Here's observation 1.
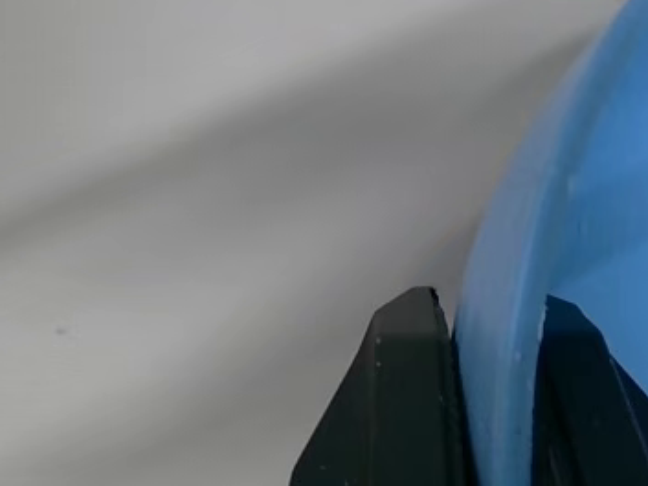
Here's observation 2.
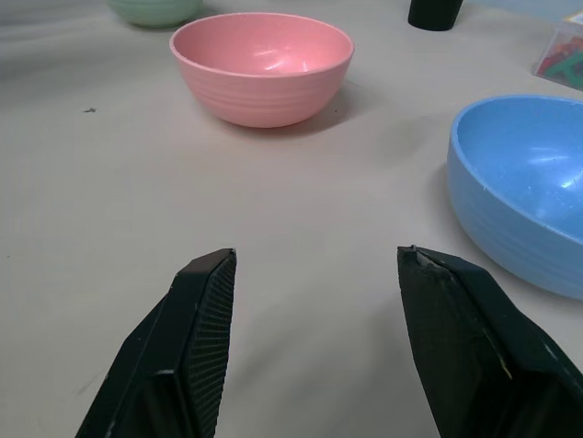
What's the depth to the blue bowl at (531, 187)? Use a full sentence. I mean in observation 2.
Relative to the camera, the blue bowl at (531, 187) sits at a depth of 21.9 centimeters.
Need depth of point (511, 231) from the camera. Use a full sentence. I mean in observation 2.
The camera's distance to point (511, 231) comes out to 15.0 centimeters.
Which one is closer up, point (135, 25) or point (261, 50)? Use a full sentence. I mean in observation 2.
Between point (135, 25) and point (261, 50), the one closer to the camera is point (261, 50).
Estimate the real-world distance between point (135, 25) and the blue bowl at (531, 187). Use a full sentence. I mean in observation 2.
The distance from point (135, 25) to the blue bowl at (531, 187) is 44.3 centimeters.
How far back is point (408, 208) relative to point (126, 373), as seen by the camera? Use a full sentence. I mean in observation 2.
Relative to point (126, 373), point (408, 208) is further back by 15.9 centimeters.
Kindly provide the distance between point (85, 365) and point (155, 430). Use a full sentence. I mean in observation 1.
The vector from point (85, 365) to point (155, 430) has a length of 1.5 centimeters.
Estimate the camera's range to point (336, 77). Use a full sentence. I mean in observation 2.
Point (336, 77) sits 24.1 centimeters from the camera.
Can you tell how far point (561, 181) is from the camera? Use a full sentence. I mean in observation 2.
The camera is separated from point (561, 181) by 22.3 centimeters.
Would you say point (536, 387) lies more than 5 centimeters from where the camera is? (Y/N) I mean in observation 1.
Y
